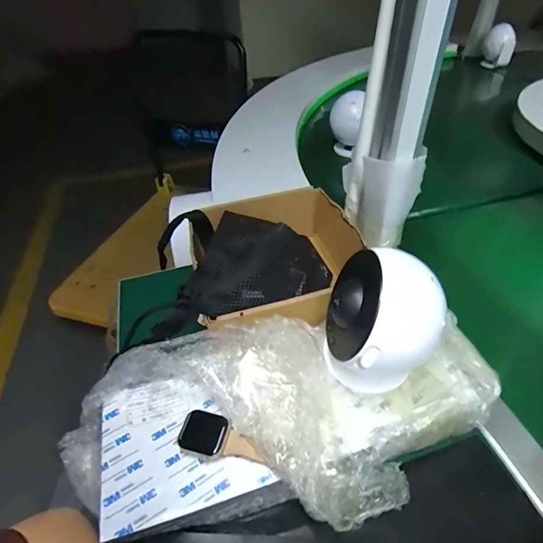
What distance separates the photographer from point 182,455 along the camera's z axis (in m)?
0.305

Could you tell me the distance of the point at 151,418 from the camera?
1.077ft

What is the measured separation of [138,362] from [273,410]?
147mm

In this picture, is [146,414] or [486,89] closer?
[146,414]

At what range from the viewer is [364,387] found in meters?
0.330

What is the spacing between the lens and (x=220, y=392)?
317mm

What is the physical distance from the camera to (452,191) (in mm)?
1003

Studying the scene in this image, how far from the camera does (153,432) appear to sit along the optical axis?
32.0 cm

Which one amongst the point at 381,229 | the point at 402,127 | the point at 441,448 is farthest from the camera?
the point at 381,229

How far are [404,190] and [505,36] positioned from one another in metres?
1.271

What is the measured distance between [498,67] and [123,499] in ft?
5.459

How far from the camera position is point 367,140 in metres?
0.430

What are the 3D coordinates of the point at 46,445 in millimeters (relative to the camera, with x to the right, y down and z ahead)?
(-756, 584, 1200)

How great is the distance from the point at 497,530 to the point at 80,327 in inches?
51.84

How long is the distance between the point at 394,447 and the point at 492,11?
1655 mm

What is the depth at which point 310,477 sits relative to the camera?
0.263 metres

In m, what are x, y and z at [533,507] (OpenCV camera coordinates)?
(0.219, 0.197, 0.289)

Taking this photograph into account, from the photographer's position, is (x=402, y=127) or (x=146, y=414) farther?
(x=402, y=127)

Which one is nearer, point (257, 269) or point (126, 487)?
point (126, 487)

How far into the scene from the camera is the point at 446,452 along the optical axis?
32.5 cm

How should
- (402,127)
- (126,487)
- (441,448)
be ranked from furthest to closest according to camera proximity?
(402,127)
(441,448)
(126,487)

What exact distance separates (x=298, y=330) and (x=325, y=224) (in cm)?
26.4

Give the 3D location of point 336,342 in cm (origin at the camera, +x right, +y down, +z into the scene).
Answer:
(5.7, 6.3, 31.0)
